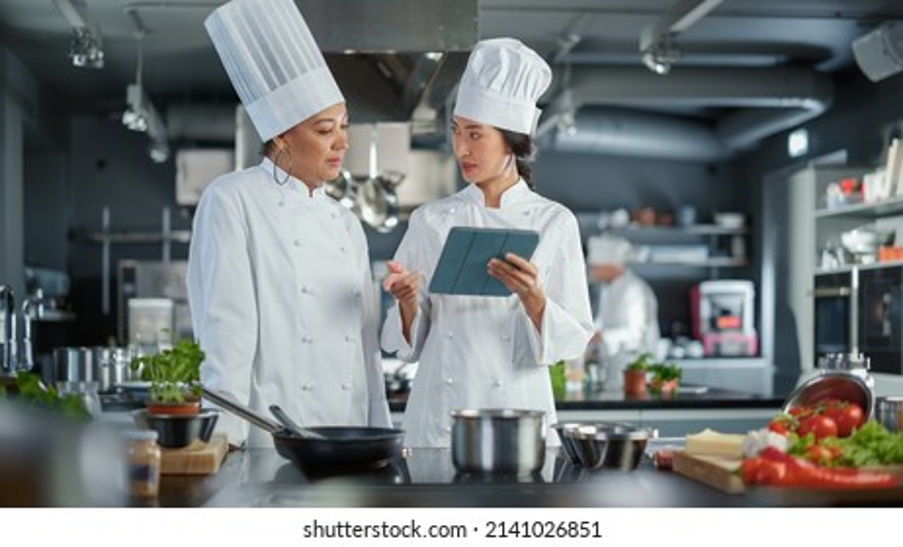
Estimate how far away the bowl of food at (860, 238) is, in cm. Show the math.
Endpoints: (840, 240), (877, 240)
Physical size ≈ 20.5 cm
Apparent size = 877 - 840 = 37 px
Focal length ≈ 2140 px
Distance = focal length · physical size / apparent size = 2140 · 20.5 / 37 = 1185.7 cm
